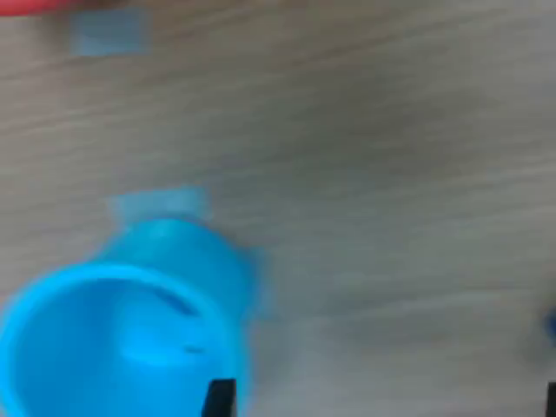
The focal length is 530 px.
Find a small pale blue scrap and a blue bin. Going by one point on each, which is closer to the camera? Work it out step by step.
Small pale blue scrap: pixel (113, 30), depth ≈ 23.4 cm
Blue bin: pixel (128, 332), depth ≈ 27.9 cm
Depths: 23.4 < 27.9
Closer: small pale blue scrap
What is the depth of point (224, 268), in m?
0.234
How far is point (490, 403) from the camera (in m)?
0.289
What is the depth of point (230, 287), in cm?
22.5
